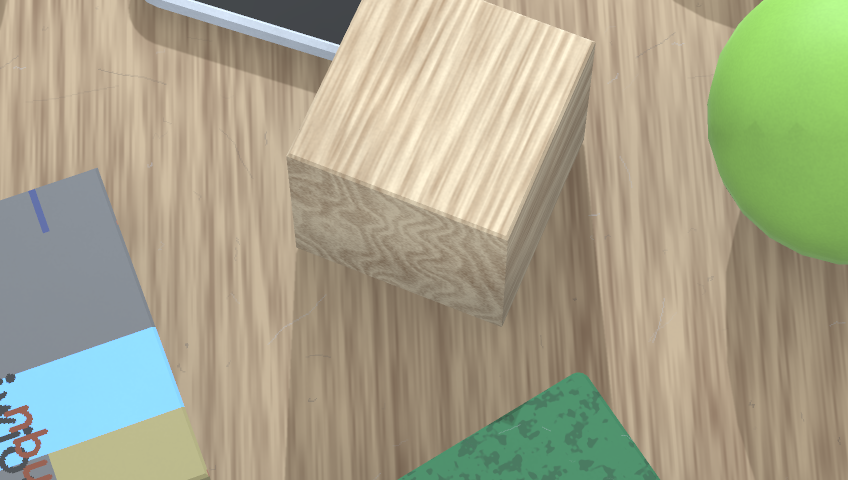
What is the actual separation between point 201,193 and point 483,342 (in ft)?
0.276

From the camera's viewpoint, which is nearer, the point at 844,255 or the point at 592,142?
the point at 844,255

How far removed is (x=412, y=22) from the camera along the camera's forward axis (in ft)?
2.229

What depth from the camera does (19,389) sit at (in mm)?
671

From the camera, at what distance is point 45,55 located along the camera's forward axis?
74.0 centimetres

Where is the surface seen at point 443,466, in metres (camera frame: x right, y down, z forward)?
(0.005, 0.054, 0.657)

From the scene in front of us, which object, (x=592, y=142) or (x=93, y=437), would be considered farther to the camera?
(x=592, y=142)

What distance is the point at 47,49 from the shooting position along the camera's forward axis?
741mm

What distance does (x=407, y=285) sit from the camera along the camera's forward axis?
0.709m

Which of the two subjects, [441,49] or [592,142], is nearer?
[441,49]

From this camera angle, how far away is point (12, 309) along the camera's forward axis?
0.679 meters

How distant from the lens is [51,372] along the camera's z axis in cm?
67.3

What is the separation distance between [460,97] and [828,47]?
0.292ft

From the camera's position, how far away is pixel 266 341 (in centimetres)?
70.8

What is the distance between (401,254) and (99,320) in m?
0.077

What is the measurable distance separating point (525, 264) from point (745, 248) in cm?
5.8

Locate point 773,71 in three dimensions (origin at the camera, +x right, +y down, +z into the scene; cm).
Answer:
(8.4, -4.1, 66.9)

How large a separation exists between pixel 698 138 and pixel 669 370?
6.6 centimetres

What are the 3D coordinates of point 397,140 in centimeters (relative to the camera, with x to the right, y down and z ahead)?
(-0.6, -2.4, 66.7)

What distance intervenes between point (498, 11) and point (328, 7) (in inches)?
2.80

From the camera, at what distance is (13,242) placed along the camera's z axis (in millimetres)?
686
